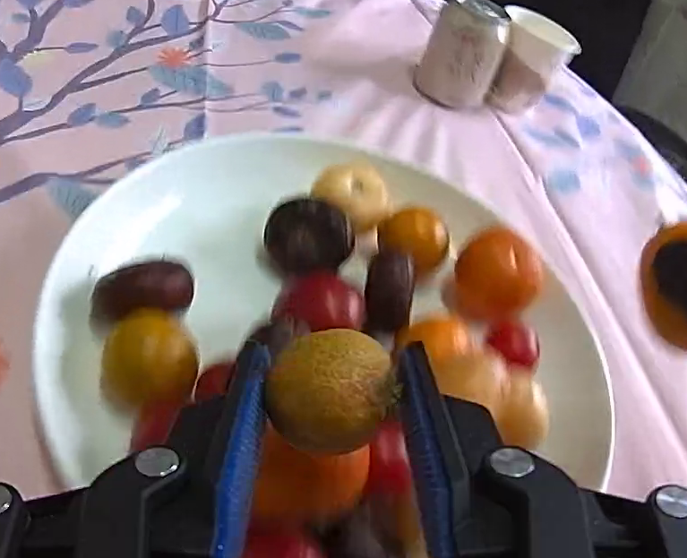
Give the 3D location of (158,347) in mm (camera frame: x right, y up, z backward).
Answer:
(-65, -25, -188)

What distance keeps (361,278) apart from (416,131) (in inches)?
6.98

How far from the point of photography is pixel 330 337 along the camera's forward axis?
12.2 cm

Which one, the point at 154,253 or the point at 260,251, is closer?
the point at 154,253

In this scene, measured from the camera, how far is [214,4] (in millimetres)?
458

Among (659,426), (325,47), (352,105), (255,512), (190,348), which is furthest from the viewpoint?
(325,47)

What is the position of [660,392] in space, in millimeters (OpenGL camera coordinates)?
(193, -73, -292)

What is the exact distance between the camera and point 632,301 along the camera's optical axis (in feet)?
1.11

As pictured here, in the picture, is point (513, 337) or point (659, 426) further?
point (659, 426)

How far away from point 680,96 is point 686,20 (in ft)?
0.78

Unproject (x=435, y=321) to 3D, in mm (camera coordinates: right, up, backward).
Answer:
(39, -18, -233)

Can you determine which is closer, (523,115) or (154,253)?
(154,253)

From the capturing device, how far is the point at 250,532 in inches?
5.79

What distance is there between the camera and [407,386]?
0.366ft

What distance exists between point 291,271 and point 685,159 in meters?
1.49

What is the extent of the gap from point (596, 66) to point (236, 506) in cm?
164.7

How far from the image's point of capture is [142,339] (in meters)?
0.19

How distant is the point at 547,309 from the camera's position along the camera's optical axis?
283mm

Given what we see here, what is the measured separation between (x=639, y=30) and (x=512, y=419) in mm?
1592

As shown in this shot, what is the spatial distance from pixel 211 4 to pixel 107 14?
10.0cm

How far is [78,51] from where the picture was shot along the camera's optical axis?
0.37 m

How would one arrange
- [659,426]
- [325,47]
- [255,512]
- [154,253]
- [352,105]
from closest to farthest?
[255,512] < [154,253] < [659,426] < [352,105] < [325,47]

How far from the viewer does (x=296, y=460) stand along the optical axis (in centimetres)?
14.4
